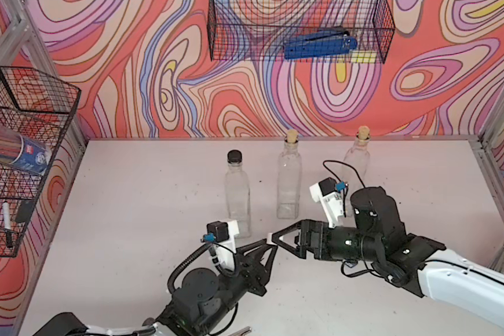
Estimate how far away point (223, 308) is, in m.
0.713
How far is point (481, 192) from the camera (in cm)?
112.3
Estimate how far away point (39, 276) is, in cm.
95.6
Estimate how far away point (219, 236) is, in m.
0.716
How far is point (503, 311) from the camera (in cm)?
50.6
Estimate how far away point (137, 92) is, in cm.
114.2
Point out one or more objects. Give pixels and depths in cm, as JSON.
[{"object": "blue plastic tool in basket", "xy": [334, 43], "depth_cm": 91.6}]
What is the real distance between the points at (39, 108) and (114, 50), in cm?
22.8
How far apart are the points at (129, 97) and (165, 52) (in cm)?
18.5
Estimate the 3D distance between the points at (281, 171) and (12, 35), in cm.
64.4
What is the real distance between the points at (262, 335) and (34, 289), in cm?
51.2
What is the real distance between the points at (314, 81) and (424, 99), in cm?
30.6
